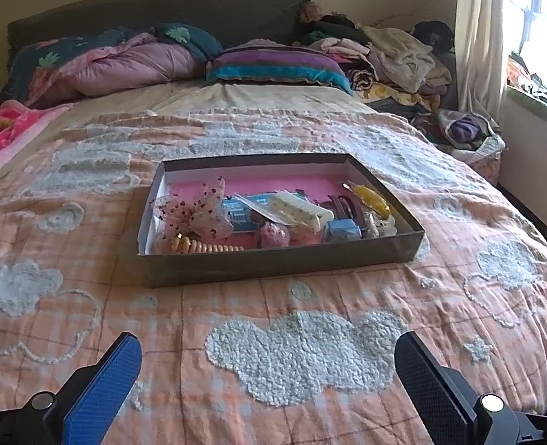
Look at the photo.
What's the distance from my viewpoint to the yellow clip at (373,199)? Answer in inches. 14.9 inches
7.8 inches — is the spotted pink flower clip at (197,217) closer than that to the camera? no
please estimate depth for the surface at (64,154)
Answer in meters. 0.559 meters
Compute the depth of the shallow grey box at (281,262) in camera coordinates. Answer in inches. 11.6 inches
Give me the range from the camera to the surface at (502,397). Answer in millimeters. 198 millimeters
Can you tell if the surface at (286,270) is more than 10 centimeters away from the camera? yes
